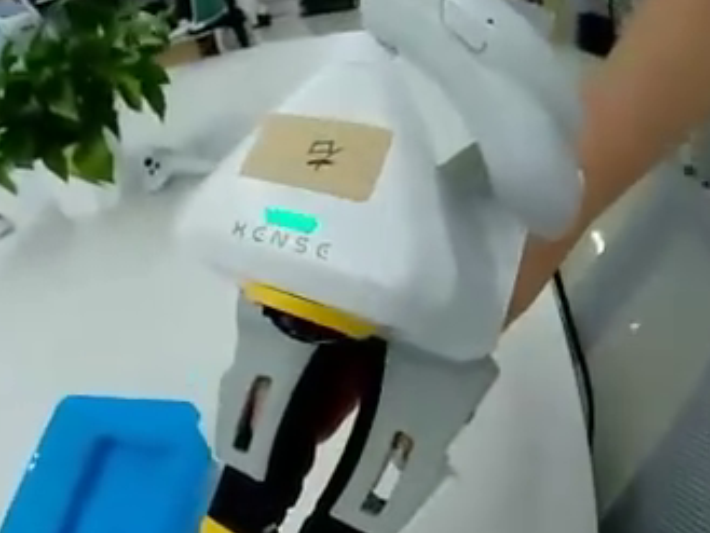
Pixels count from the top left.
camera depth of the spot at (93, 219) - 24 inches
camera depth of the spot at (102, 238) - 22 inches
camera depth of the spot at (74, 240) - 23 inches
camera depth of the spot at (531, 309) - 15 inches
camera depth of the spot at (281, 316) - 3 inches
